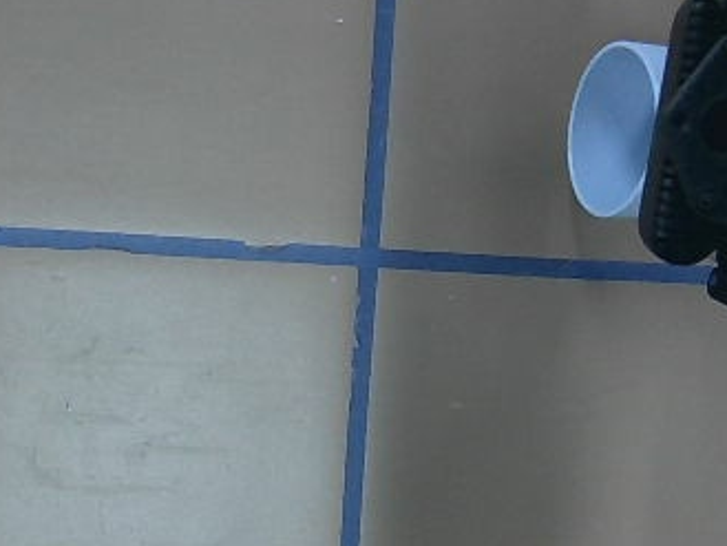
The spot at (124,425) sits 52.6 centimetres from the camera.
In this image, the depth of the spot at (297,180) is roughly 53.0 centimetres.
The spot at (487,469) has a depth from the camera of 53.2 centimetres.
The estimated depth of the spot at (257,25) from the camera is 53.0 centimetres.
The picture puts the spot at (188,478) at a depth of 52.7 centimetres.
